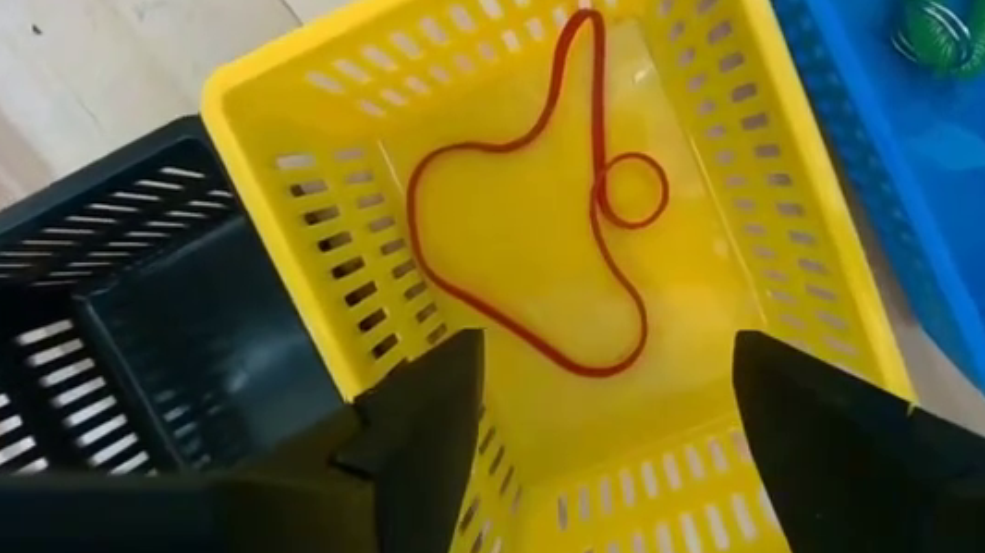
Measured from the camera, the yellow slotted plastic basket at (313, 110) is 14.4 centimetres away.
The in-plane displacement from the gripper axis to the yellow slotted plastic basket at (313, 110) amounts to 6.8 centimetres left and 3.7 centimetres up.
